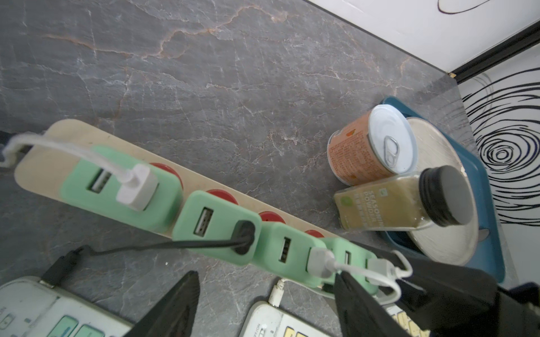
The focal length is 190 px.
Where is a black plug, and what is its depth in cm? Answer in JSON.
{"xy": [244, 228], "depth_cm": 9.1}
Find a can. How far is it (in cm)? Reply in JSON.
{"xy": [372, 150], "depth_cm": 18.5}
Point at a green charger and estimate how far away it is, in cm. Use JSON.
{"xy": [283, 246], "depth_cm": 10.7}
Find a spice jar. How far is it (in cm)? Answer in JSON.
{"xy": [409, 201], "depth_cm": 14.9}
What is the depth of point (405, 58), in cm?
38.8
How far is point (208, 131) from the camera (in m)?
0.183
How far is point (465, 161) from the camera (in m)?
0.380
